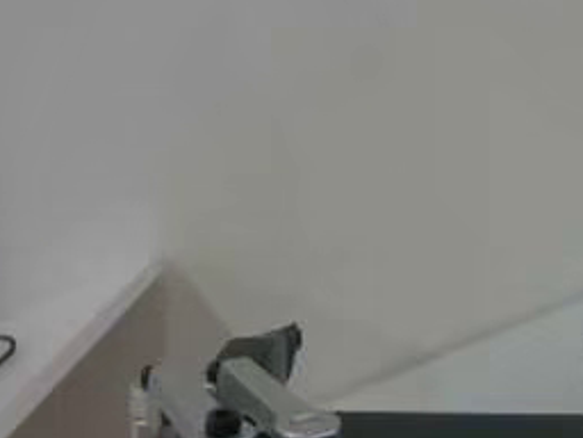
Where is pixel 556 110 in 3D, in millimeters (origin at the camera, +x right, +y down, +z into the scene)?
(249, -101, 672)

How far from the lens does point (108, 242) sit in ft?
2.644

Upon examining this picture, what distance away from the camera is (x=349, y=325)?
0.769m

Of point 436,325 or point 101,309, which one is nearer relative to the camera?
point 101,309

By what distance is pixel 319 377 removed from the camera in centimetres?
78.8

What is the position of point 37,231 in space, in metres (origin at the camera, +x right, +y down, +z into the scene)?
(-0.253, 0.011, 0.820)

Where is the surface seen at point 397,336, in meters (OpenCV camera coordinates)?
(0.109, 0.118, 0.760)

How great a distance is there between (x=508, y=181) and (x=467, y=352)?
0.171 m

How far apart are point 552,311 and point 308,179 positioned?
0.271 meters

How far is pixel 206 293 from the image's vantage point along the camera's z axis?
797 mm

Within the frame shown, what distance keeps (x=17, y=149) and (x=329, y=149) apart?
0.315 meters

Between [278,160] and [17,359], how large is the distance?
281 mm

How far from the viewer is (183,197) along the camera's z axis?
776mm

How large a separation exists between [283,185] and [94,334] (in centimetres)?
22.2

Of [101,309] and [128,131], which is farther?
[128,131]

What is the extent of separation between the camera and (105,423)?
862 mm

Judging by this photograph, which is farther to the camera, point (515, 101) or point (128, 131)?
point (128, 131)

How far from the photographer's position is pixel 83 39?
75.6 cm

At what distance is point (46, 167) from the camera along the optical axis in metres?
0.799

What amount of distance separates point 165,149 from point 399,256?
0.833 ft

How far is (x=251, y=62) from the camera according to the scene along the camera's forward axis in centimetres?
72.5
